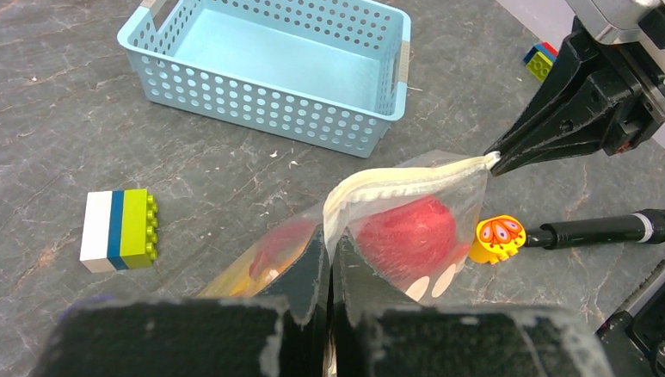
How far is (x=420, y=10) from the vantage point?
663mm

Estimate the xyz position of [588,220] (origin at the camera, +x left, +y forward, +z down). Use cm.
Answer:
(-31.2, 44.6, 3.9)

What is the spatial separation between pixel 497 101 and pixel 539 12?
0.298 m

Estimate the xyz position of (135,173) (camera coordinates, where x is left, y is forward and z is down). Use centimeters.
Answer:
(20.1, 38.1, -1.5)

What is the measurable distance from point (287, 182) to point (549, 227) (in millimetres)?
310

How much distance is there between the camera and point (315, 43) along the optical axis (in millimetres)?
544

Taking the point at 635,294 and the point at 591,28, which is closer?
the point at 591,28

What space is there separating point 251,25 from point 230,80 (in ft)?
0.670

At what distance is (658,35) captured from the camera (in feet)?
0.520

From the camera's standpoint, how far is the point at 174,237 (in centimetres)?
35.5

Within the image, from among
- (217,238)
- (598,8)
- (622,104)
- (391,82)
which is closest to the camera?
(598,8)

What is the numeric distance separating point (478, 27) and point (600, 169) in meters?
0.330

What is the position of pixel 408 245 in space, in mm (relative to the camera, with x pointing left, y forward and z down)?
(-48, 236, 36)

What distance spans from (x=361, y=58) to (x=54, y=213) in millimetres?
423

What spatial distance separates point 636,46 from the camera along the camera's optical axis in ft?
0.651

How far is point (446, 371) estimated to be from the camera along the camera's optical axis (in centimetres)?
3.0

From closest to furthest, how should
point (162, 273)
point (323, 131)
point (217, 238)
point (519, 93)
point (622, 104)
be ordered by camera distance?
point (622, 104) → point (162, 273) → point (217, 238) → point (323, 131) → point (519, 93)

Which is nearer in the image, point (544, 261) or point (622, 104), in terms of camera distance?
point (622, 104)

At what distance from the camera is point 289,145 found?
441 mm

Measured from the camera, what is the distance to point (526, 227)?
0.454m

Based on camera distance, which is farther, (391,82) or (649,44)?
(391,82)

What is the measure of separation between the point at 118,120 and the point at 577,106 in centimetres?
42.9

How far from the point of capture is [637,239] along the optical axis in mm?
450
